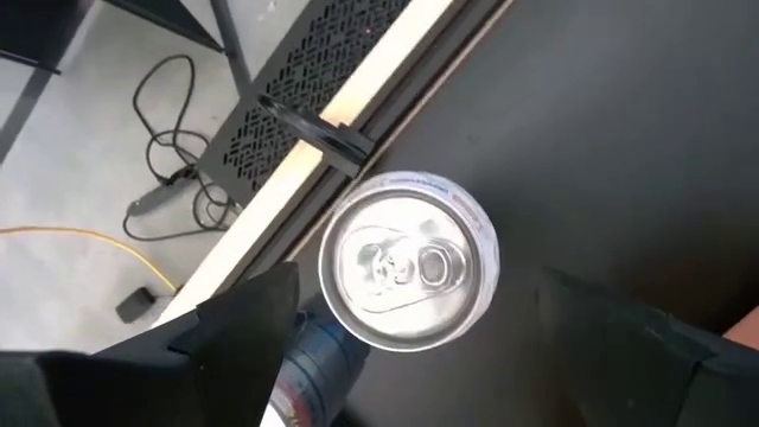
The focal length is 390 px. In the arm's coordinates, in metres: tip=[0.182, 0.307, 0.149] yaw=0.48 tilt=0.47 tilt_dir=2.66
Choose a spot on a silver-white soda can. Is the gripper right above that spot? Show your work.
Silver-white soda can: pixel (409, 265)
Going straight down, the gripper lands at: (427, 278)
Error right in the picture ≈ -0.004 m
Error up in the picture ≈ 0.005 m
Picture right, in the arm's axes = (cos(yaw), sin(yaw)) = (cos(0.48), sin(0.48)) = (0.887, 0.462)
Picture up, in the arm's axes = (-sin(yaw), cos(yaw)) = (-0.462, 0.887)
Move = error right × picture right + error up × picture up = -0.004 × (0.887, 0.462) + 0.005 × (-0.462, 0.887) = (-0.006, 0.003) m
New position = tip + move = (0.182, 0.307) + (-0.006, 0.003) = (0.176, 0.310) m
Length of the move = √((-0.006)² + 0.003²) = 0.007 m
Lined up (within 0.02 m)? 0.007 < 0.02, so yes
